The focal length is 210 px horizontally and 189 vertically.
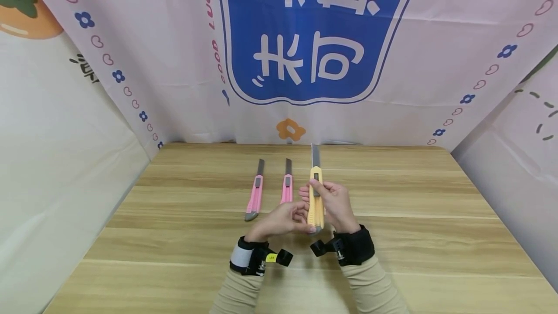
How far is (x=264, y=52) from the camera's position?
493mm

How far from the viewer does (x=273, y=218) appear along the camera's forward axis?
15.65 inches

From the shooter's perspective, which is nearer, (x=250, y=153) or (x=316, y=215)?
(x=316, y=215)

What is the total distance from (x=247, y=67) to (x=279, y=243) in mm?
479

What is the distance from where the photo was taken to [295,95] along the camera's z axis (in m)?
0.592

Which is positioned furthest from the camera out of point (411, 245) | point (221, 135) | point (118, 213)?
point (221, 135)

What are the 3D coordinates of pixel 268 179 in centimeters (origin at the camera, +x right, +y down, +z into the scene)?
(-5.1, 7.3, 62.9)

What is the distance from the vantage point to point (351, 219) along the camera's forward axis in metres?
0.385

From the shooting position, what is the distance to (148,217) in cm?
54.7

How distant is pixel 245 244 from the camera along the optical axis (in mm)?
371

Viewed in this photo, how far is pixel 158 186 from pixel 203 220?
204 mm

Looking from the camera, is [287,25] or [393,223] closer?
[287,25]

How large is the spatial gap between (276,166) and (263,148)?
111 mm

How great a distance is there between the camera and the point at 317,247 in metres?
0.397

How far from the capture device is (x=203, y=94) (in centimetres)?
61.0

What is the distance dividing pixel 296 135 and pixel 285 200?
25.7 centimetres

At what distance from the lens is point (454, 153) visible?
0.717 m

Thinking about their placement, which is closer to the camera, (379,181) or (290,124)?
(379,181)

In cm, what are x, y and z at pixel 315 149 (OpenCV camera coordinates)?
(6.4, -1.9, 44.5)

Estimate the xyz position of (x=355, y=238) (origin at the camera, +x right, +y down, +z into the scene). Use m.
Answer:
(0.122, 0.157, 0.366)

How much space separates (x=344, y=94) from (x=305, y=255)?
1.550ft

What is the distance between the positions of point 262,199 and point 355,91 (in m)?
0.415

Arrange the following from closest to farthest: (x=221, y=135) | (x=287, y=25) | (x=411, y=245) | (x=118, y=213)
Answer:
(x=287, y=25)
(x=411, y=245)
(x=118, y=213)
(x=221, y=135)
